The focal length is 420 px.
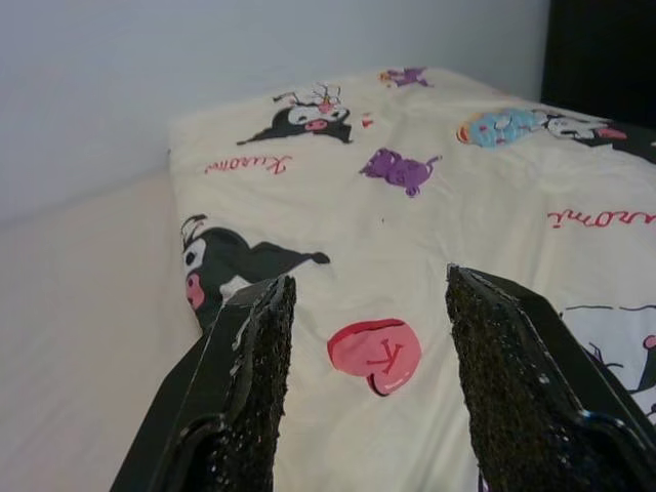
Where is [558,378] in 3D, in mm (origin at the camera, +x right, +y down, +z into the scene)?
(34, 20, 63)

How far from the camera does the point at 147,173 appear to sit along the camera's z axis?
0.861 meters

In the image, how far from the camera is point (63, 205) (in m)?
0.824

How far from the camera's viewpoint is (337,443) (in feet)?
0.885

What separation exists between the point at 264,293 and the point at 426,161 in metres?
0.531

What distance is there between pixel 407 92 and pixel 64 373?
0.722m

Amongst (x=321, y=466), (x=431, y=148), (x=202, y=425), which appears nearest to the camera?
(x=202, y=425)

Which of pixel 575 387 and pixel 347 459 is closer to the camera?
pixel 575 387

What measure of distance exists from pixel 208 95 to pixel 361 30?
35.7 centimetres

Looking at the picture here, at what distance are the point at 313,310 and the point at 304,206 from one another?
0.667 ft

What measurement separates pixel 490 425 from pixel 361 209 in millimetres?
439

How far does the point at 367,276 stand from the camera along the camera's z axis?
1.339 feet

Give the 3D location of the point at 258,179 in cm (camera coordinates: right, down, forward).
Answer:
(-10.8, -10.0, 63.3)

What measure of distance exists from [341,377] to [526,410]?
25.2 cm

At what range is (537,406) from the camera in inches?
2.53

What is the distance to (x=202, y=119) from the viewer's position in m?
0.844

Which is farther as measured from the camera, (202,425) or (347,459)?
(347,459)

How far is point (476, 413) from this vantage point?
9.1 cm

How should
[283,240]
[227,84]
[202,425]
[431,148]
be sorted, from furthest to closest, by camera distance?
1. [227,84]
2. [431,148]
3. [283,240]
4. [202,425]

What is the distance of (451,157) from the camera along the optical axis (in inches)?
23.01

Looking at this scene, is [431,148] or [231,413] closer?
[231,413]

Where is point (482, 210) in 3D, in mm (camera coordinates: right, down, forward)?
(168, -40, 468)

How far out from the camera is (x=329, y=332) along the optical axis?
0.347m
